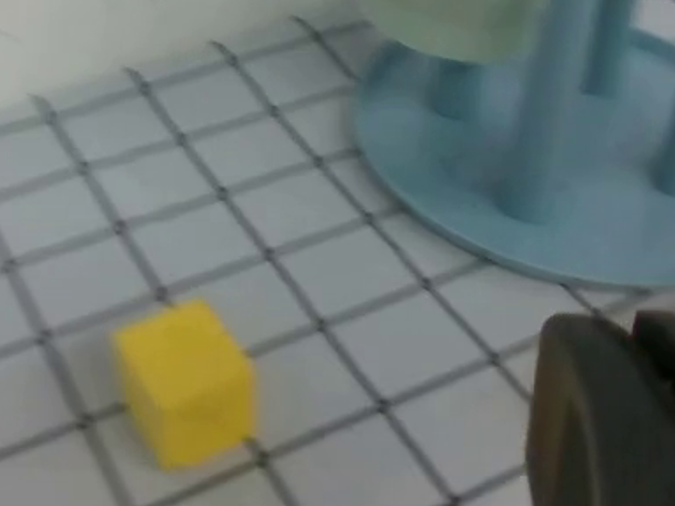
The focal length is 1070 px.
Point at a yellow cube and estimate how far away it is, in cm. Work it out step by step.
Location: (187, 381)
Opposite edges: (158, 313), (218, 452)
Size in pixels = sqrt((218 - 158)**2 + (452 - 313)**2) = 151 px
Real size ~ 5.2 cm
Distance from the camera = focal length * real size / size in pixels = 1070 * 5.2 / 151 = 36.8 cm
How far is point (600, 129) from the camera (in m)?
0.505
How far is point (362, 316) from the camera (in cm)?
42.7
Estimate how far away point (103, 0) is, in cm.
52.7
